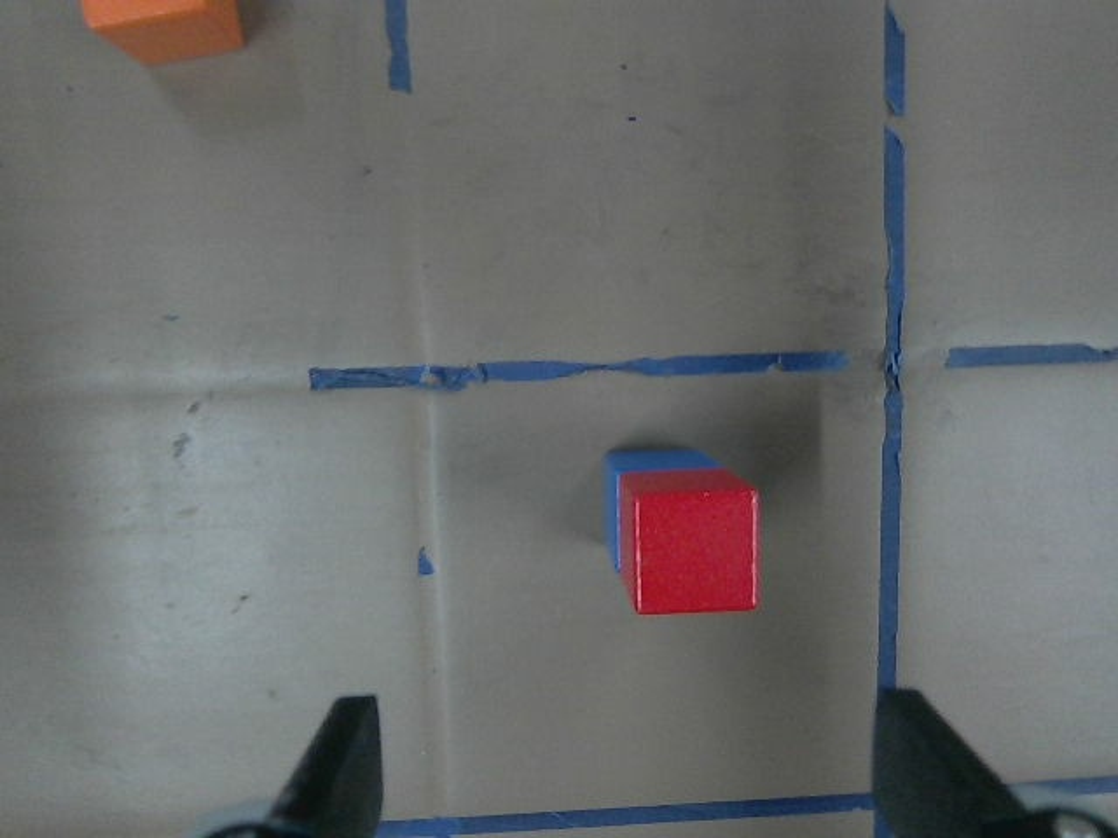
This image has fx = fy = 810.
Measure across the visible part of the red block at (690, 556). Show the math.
Actual size ≈ 6.0 cm
Edge pixels: (687, 470), (692, 611)
Size in pixels = √((692 − 687)² + (611 − 470)²) = 141 px
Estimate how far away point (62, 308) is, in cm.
38.7
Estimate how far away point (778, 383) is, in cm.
40.6
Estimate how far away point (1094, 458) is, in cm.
41.8
